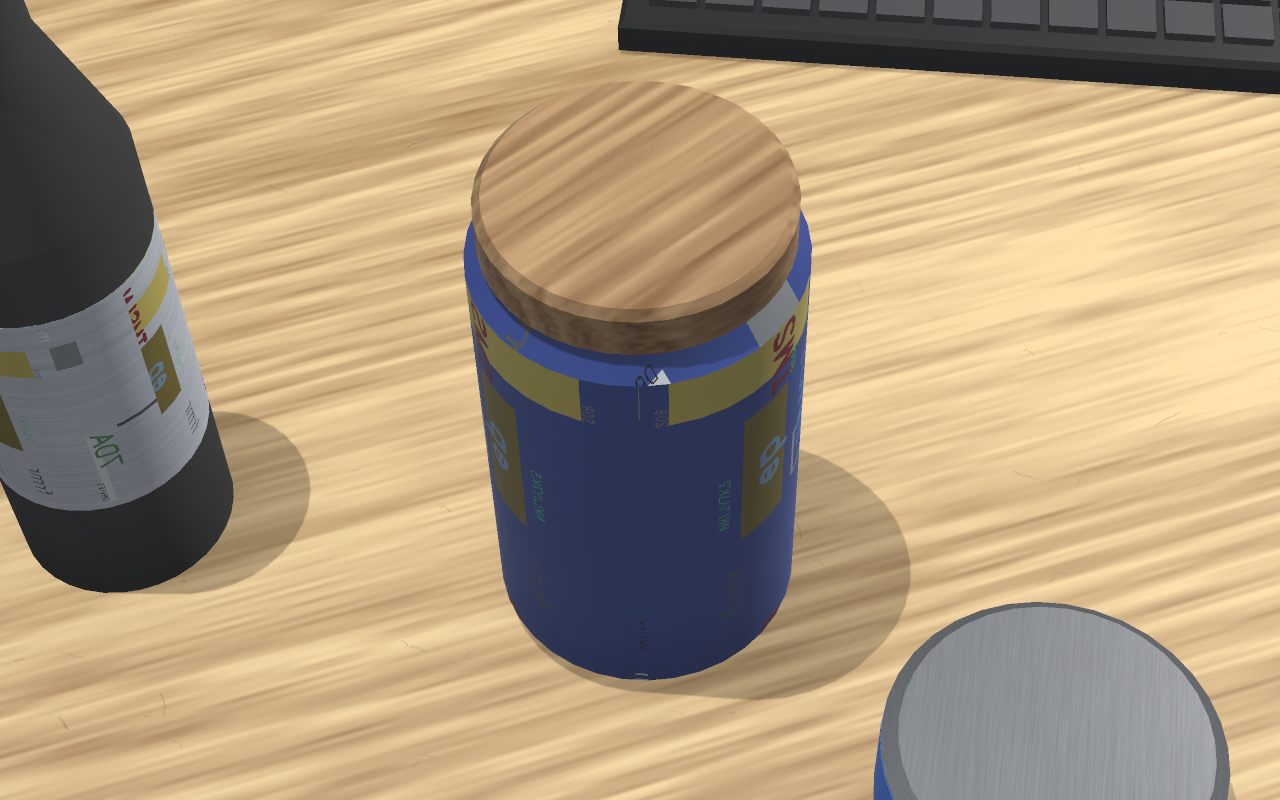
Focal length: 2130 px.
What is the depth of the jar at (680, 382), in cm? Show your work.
Actual size: about 7.7 cm
Opposite edges: (477, 369), (802, 390)
Apparent size = sqrt((802 - 477)^2 + (390 - 369)^2) = 326 px
Distance = focal length * actual size / apparent size = 2130 * 7.7 / 326 = 50.3 cm
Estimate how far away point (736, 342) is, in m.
0.471
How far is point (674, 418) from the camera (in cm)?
47.8
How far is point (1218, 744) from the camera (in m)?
0.520
